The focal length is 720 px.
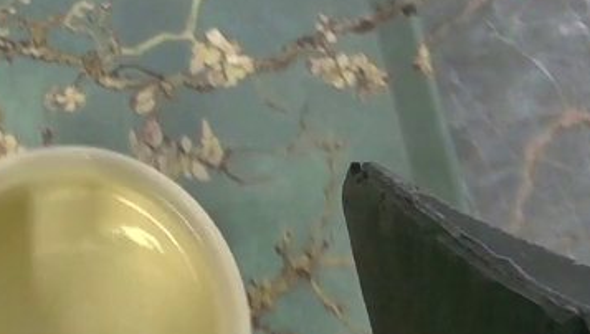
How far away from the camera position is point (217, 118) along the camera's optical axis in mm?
276

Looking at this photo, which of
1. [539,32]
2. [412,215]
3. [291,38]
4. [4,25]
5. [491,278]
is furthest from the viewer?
[539,32]

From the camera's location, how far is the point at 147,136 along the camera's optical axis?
0.267 metres

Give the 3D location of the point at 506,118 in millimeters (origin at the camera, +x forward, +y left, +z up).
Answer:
(318, -85, 21)

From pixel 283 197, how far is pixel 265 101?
38 mm

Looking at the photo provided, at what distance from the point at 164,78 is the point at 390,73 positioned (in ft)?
0.303

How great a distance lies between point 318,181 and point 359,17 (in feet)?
0.235

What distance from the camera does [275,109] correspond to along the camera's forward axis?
0.284 metres

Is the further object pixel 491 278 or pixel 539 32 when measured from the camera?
pixel 539 32

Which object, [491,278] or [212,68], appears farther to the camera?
[212,68]

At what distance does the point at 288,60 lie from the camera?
0.290 metres

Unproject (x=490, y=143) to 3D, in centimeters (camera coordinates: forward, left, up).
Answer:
(31.3, -7.7, 1.1)

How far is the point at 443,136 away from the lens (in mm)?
291

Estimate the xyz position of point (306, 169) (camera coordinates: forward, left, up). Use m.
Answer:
(0.283, -0.003, -0.001)

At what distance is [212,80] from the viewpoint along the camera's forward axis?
10.97 inches

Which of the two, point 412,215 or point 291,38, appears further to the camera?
point 291,38

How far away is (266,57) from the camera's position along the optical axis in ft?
0.942

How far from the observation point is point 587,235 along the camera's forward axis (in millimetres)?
317

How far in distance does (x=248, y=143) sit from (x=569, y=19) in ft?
0.517

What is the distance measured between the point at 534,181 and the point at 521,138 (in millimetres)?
18

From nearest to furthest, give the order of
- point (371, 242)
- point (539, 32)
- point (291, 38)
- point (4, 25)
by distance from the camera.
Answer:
point (371, 242) < point (4, 25) < point (291, 38) < point (539, 32)

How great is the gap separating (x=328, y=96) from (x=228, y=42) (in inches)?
1.77

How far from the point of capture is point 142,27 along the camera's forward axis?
274 mm
